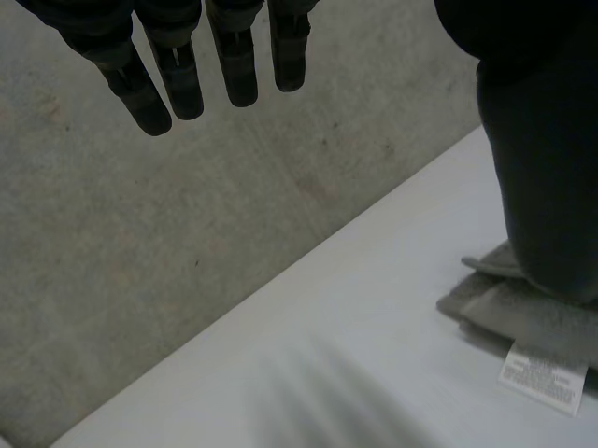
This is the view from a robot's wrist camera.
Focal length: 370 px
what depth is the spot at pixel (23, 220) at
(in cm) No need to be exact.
52 cm.
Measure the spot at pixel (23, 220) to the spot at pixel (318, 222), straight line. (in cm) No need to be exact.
46 cm.
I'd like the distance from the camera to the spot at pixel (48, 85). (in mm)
521 mm.
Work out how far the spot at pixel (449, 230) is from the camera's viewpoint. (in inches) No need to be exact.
19 in.
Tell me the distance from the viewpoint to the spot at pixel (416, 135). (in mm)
744 mm.
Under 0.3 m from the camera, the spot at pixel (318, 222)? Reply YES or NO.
NO.
